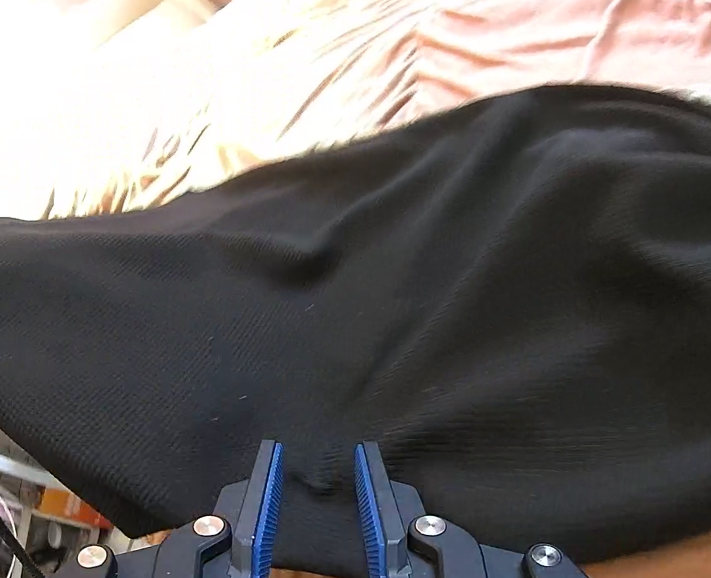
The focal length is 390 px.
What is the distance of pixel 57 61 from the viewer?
2.966 ft

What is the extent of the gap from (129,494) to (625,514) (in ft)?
0.480

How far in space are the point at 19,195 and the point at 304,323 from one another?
1.175 metres

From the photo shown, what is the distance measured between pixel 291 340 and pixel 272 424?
0.038 m

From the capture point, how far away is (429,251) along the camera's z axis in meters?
0.165

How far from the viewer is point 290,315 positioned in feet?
0.546

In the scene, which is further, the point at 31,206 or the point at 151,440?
the point at 31,206

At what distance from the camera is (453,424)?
10.5 cm

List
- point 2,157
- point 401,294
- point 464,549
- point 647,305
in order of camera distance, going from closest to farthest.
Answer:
point 464,549, point 647,305, point 401,294, point 2,157

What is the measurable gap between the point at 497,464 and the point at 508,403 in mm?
17

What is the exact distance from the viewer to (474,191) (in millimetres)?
167

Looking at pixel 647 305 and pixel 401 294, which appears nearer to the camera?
pixel 647 305

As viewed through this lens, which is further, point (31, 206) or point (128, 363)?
point (31, 206)

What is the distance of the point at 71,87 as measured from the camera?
954 millimetres

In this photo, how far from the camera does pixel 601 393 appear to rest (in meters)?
0.092

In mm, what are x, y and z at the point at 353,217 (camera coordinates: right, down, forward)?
(-1, -35, 195)

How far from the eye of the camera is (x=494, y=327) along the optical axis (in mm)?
121

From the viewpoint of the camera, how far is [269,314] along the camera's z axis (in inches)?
6.52

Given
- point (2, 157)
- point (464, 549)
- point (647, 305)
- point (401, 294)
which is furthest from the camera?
point (2, 157)

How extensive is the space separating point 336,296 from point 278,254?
37mm

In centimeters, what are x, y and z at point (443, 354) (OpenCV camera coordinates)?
(2.9, 2.1, 12.6)

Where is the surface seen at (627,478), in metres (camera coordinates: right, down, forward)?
(0.072, 0.044, 0.076)

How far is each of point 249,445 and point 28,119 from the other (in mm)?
1334
